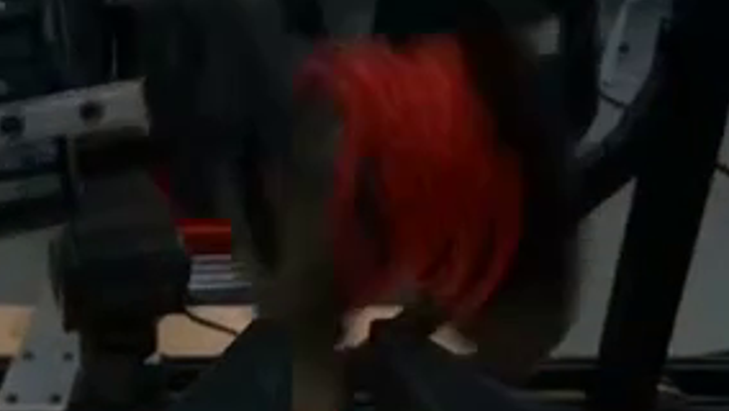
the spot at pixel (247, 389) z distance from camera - 8.1 centimetres
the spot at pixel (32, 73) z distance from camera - 20.6 centimetres
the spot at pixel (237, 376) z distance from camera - 8.5 centimetres
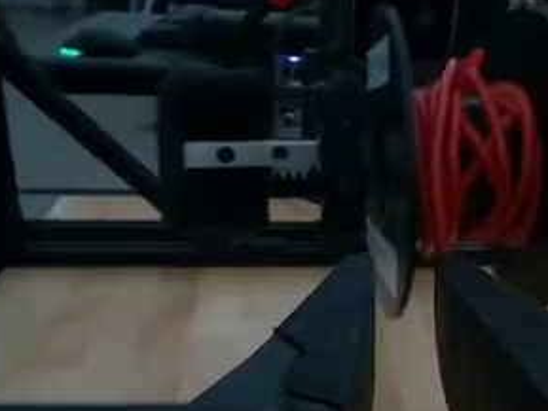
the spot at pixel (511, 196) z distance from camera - 13.2 centimetres
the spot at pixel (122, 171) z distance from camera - 63.9 centimetres
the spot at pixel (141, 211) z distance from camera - 76.9 centimetres
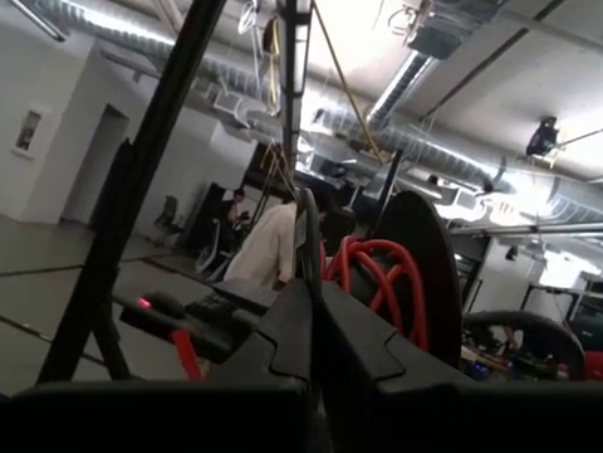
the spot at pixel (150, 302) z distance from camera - 99.9 centimetres
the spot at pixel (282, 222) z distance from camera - 260.1 centimetres
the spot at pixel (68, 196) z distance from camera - 518.0 centimetres
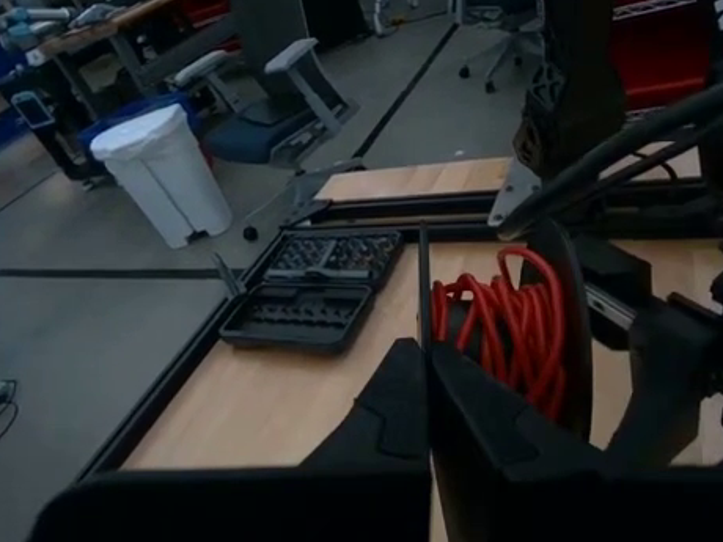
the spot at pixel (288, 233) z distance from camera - 68.2 centimetres
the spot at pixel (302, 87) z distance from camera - 187.0 centimetres
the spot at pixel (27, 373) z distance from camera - 220.9 centimetres
